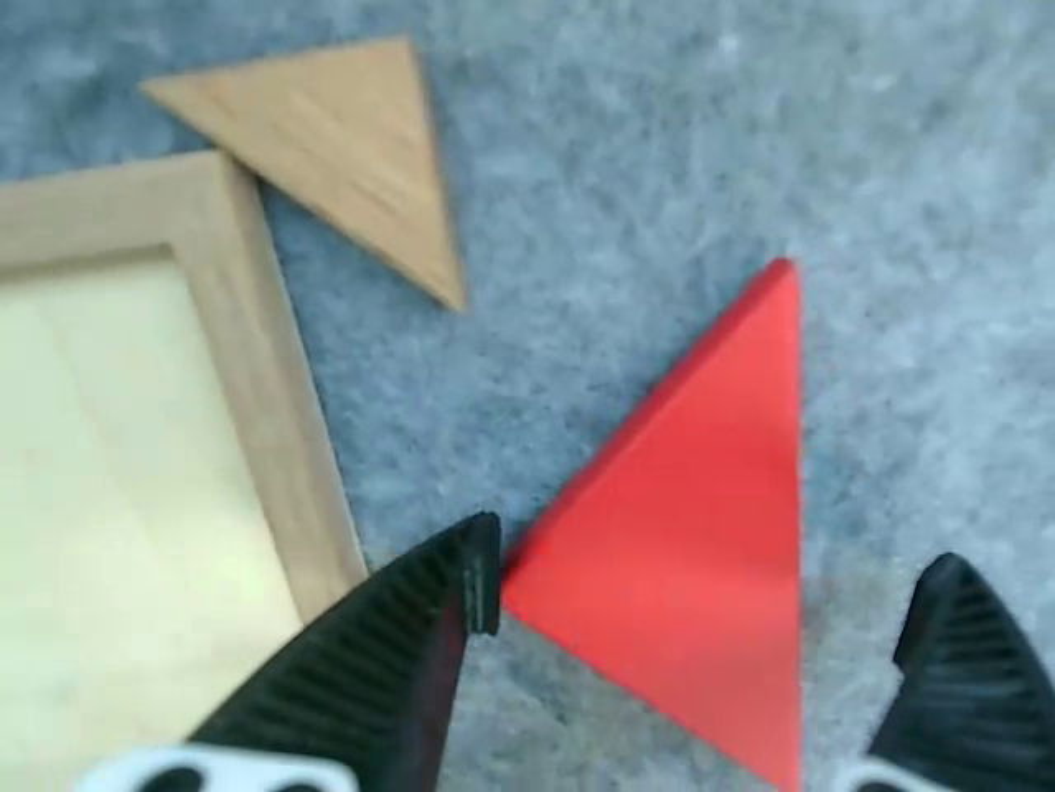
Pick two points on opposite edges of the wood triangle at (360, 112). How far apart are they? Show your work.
True size ≈ 2.4 cm
Endpoints: (297, 202), (410, 42)
Apparent size = sqrt((410 - 297)^2 + (202 - 42)^2) = 196 px
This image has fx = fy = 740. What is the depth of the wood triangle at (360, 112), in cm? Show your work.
Depth = focal length * true size / apparent size = 740 * 2.4 / 196 = 9.1 cm
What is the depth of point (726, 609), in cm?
11.8
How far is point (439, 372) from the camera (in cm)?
11.2
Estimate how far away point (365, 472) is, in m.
0.119
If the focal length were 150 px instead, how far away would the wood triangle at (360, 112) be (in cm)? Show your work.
Depth = focal length * true size / apparent size = 150 * 2.4 / 196 = 1.8 cm
